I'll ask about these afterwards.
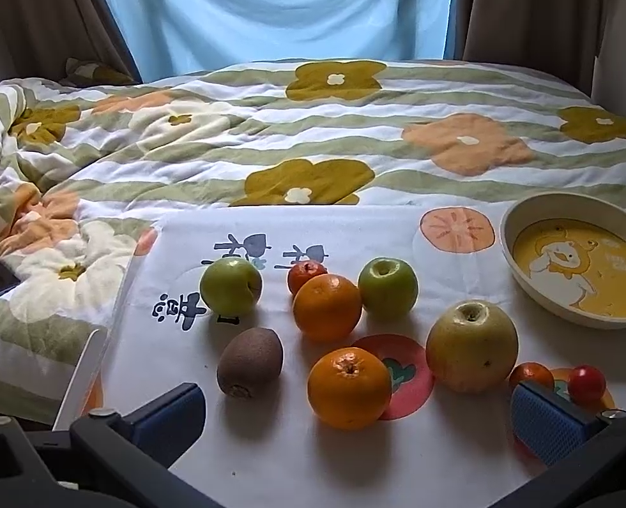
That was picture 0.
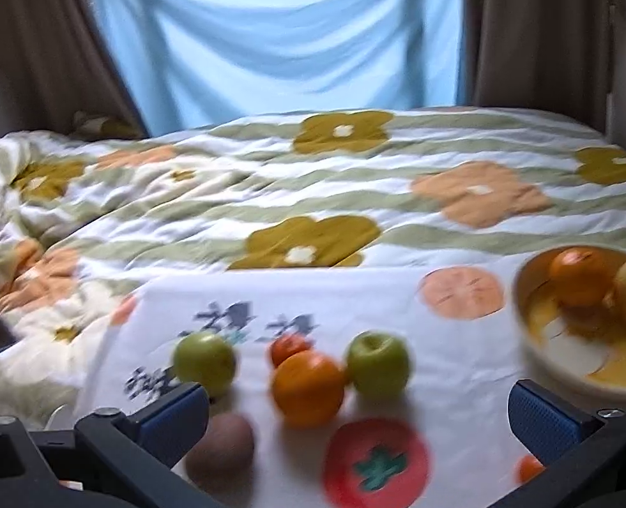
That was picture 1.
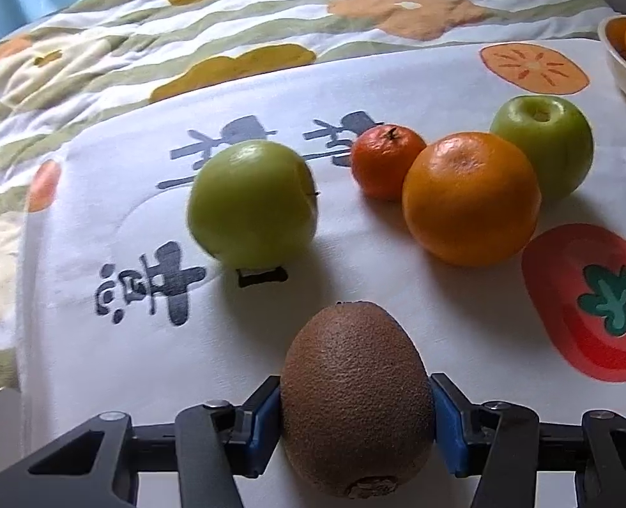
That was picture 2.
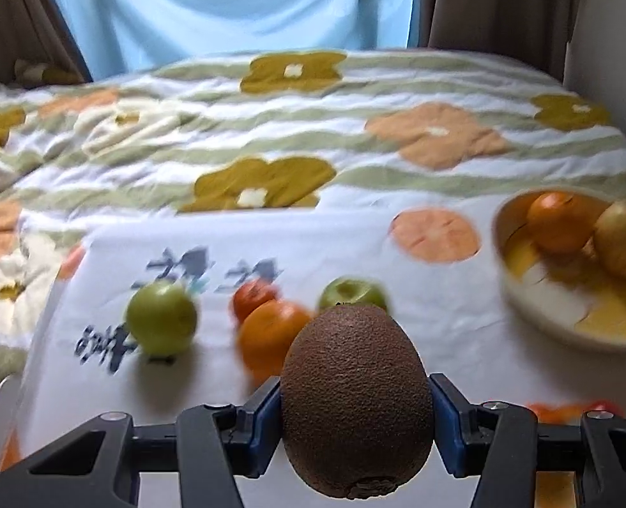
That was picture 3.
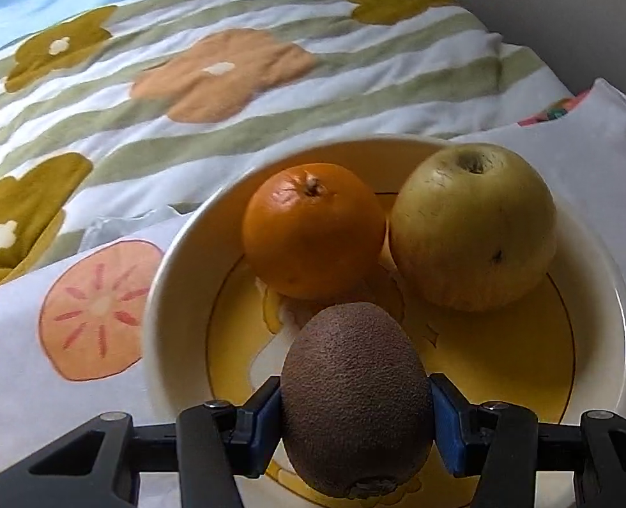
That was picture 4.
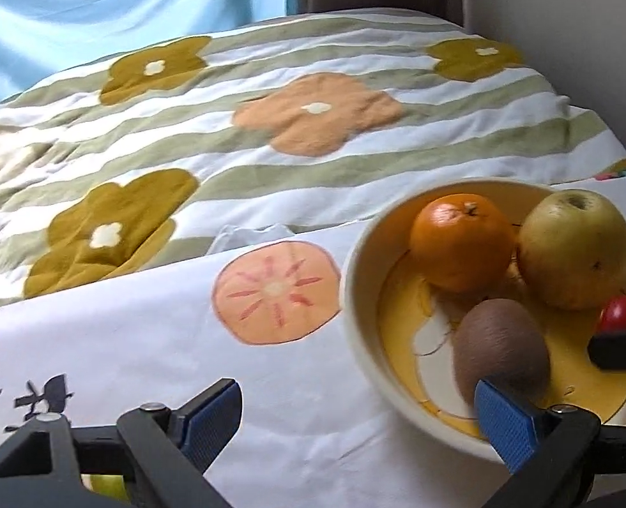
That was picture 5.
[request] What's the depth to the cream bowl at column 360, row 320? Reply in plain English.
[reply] Depth: 0.243 m.
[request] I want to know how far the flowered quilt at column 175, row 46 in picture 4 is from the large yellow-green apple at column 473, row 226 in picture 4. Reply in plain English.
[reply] Roughly 0.787 m.
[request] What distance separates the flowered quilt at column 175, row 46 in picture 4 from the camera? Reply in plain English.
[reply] It's 0.788 m away.
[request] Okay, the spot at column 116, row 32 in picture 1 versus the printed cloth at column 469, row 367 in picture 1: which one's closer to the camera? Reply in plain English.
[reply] Closer: the printed cloth at column 469, row 367 in picture 1
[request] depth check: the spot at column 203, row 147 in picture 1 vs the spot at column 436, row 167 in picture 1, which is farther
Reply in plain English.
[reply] the spot at column 203, row 147 in picture 1
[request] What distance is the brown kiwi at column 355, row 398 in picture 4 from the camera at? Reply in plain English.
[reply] I'd estimate 0.121 m.
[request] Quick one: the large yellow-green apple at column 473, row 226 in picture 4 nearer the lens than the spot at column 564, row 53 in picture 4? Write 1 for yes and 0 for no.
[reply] 1
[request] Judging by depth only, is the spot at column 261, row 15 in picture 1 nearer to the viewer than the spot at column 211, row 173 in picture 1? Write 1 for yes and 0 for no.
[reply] 0
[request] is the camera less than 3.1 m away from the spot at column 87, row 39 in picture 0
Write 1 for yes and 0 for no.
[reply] 1
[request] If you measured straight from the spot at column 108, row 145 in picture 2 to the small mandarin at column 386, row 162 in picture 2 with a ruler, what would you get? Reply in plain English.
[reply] Roughly 0.180 m.
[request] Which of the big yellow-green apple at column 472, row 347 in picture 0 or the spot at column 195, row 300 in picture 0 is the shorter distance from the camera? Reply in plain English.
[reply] The big yellow-green apple at column 472, row 347 in picture 0.
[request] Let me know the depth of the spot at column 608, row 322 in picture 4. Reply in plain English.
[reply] I'd say 0.170 m.
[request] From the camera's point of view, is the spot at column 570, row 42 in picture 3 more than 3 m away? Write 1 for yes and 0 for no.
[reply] 0
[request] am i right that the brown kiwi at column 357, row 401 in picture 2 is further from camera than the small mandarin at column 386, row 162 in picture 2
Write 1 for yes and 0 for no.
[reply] 0
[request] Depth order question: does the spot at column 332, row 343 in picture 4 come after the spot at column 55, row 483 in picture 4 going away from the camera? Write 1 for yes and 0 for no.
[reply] 1
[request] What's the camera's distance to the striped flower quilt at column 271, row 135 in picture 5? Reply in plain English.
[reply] Maybe 0.761 m.
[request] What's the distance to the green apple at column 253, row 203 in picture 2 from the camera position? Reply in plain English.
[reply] That's 0.179 m.
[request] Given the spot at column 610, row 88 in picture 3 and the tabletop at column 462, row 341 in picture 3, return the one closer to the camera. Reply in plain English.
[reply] Looks like the tabletop at column 462, row 341 in picture 3.
